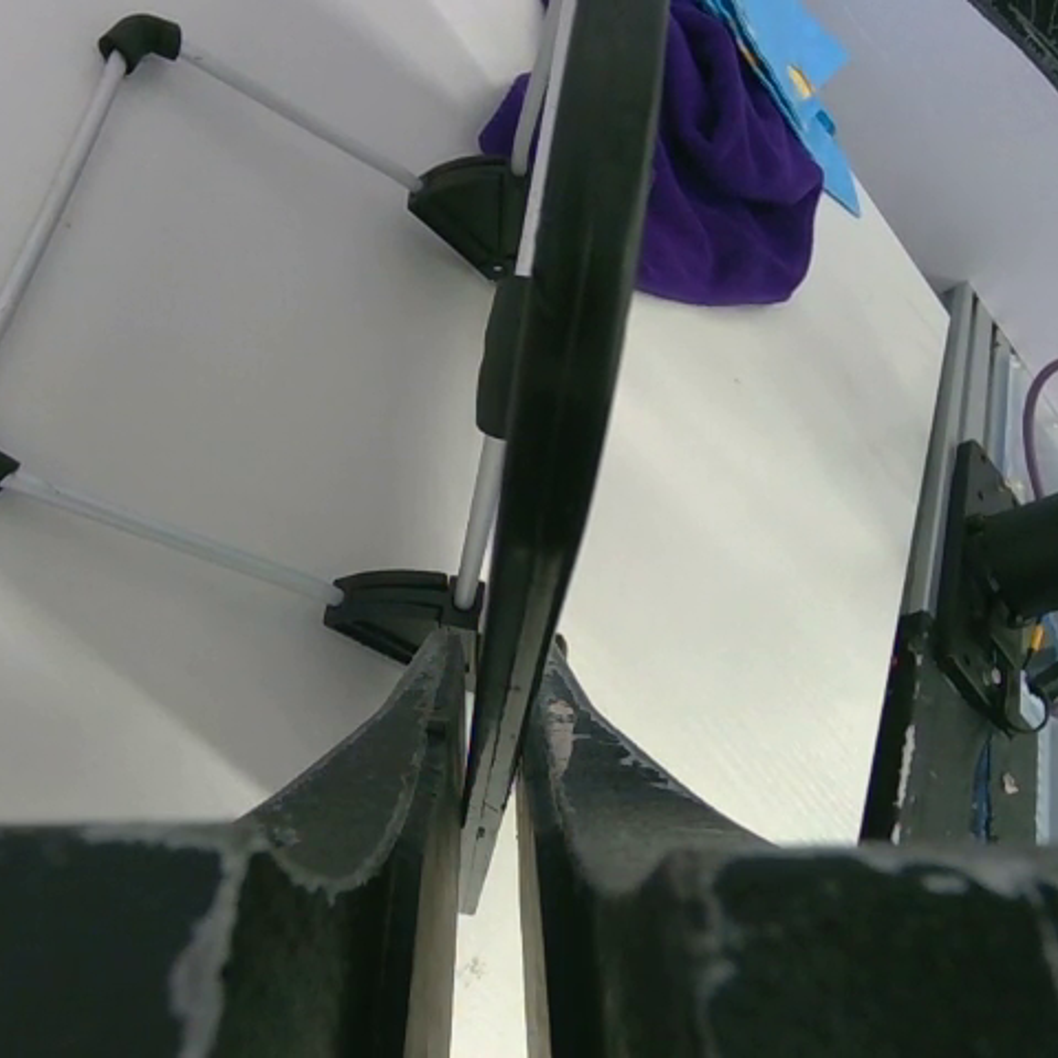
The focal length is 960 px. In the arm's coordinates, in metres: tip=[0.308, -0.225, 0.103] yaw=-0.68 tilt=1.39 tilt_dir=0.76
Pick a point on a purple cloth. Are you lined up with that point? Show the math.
Purple cloth: pixel (728, 232)
Spot straight below the gripper: (225, 770)
Error right in the picture ≈ 0.214 m
Error up in the picture ≈ 0.287 m
Picture right, in the arm's axes = (cos(yaw), sin(yaw)) = (cos(-0.68), sin(-0.68)) = (0.778, -0.629)
Picture up, in the arm's axes = (-sin(yaw), cos(yaw)) = (0.629, 0.778)
Move = error right × picture right + error up × picture up = 0.214 × (0.778, -0.629) + 0.287 × (0.629, 0.778) = (0.347, 0.089) m
New position = tip + move = (0.308, -0.225) + (0.347, 0.089) = (0.655, -0.136) m
Distance to move = √(0.347² + 0.089²) = 0.358 m
Lined up (within 0.02 m)? 0.358 ≥ 0.02, so no
